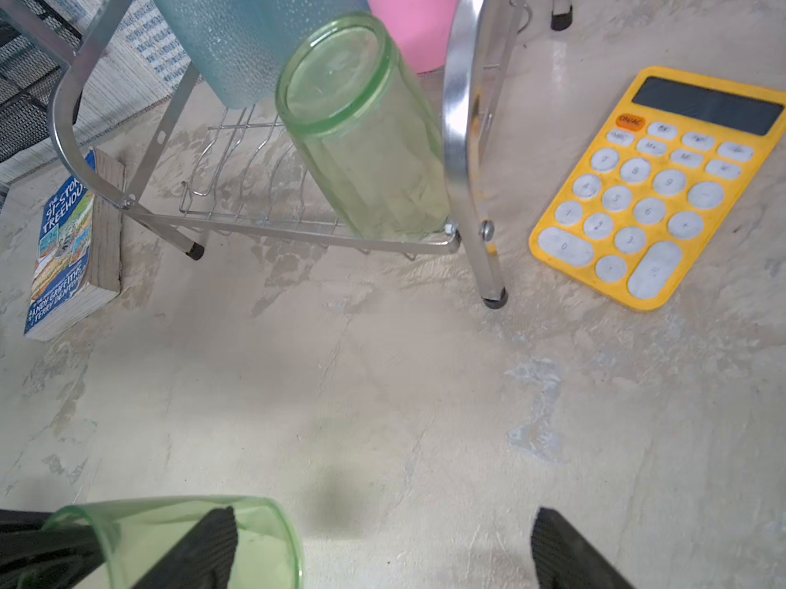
**If you listed the objects in the order a Hebrew reader scans a line, which comes first, the pink cup or the yellow calculator?**
the yellow calculator

**Putting the yellow calculator and the pink cup in a lunchbox without changing their sideways order in the image, on which side does the pink cup end up: right or left?**
left

**Reading the photo as a north-up map, which of the yellow calculator or the pink cup would you reach first when walking in from its southern edge?**
the yellow calculator

